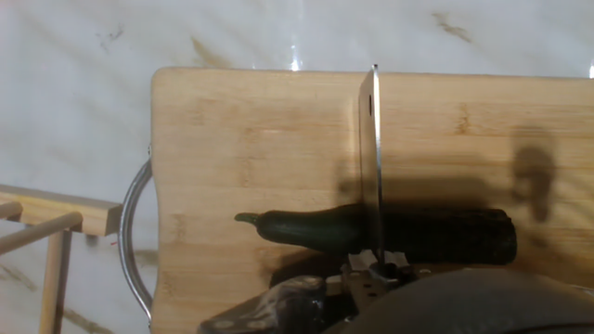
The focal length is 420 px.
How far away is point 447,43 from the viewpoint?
0.944ft

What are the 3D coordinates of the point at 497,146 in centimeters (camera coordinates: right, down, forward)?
(12.6, -1.5, 27.3)

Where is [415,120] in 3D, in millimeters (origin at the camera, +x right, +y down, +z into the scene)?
(73, -32, 273)

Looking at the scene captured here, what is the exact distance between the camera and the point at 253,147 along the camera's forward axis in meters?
0.28

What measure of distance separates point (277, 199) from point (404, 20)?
0.491ft

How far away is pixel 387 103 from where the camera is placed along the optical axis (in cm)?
27.2

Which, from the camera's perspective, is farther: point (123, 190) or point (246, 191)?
point (123, 190)

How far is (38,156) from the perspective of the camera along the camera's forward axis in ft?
0.99

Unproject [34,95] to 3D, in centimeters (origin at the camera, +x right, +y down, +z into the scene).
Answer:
(-19.1, -5.3, 29.9)

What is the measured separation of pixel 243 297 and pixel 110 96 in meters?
0.17

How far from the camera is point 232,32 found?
0.29 m

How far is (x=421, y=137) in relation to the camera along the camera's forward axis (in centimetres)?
27.4

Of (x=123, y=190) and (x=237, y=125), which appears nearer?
(x=237, y=125)

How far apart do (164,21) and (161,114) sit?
6.8 cm

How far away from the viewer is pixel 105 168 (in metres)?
0.30

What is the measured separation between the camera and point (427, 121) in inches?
10.73

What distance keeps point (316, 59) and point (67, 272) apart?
0.24 metres

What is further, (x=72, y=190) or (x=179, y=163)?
(x=72, y=190)

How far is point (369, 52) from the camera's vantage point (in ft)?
0.95

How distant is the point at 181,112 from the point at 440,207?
181mm

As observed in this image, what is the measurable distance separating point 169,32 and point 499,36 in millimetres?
227
